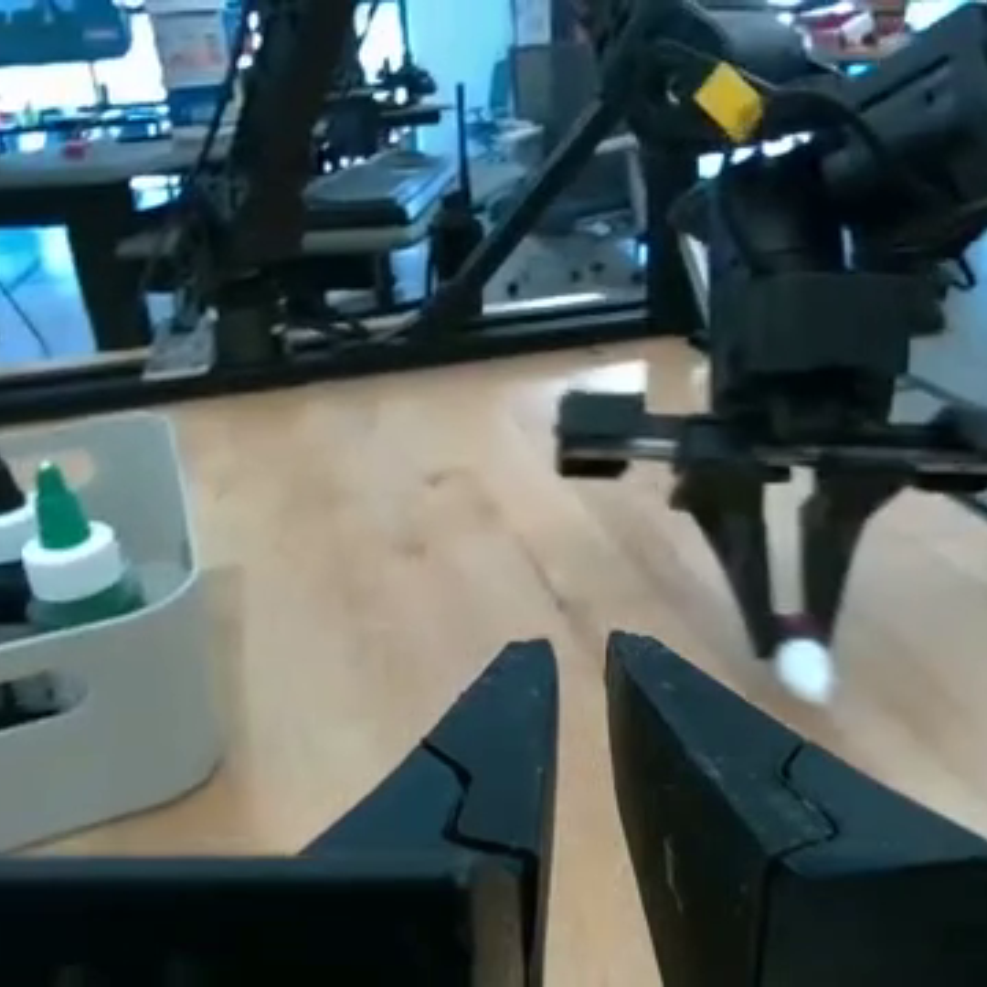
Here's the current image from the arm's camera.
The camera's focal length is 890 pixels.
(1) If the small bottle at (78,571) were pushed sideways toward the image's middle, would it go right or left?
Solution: Right
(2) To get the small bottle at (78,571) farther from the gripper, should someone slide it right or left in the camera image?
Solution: Left
